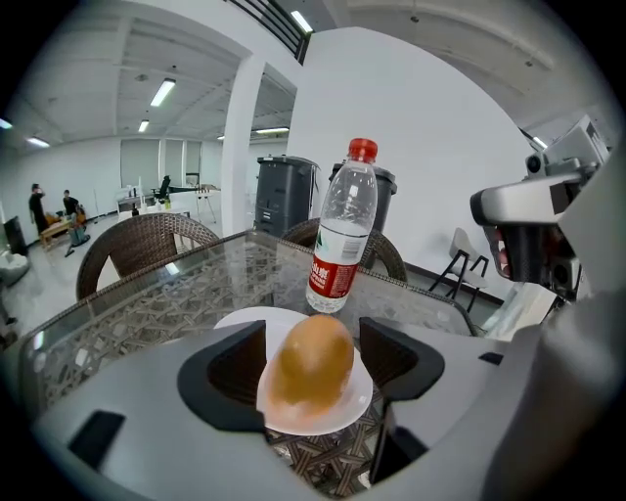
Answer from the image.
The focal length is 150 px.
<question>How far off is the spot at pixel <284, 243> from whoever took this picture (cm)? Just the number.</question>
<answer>39.4</answer>
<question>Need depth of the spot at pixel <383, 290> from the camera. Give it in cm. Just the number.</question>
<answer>28.6</answer>
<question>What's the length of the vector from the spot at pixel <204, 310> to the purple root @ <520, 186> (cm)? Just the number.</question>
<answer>not in frame</answer>
